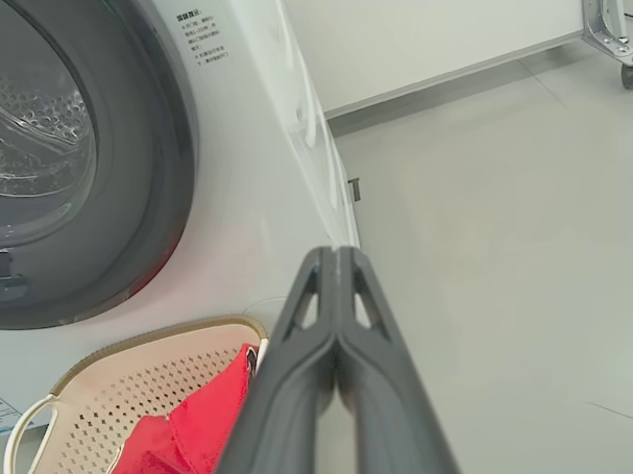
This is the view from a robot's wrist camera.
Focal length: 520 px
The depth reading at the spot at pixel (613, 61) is 101 cm.
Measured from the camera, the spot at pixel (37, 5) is 37 cm away.
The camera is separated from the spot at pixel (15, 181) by 52 cm.
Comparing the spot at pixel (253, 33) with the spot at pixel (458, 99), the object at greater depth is the spot at pixel (458, 99).
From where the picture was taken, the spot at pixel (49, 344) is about 60 cm away.
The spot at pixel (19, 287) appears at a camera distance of 51 cm.
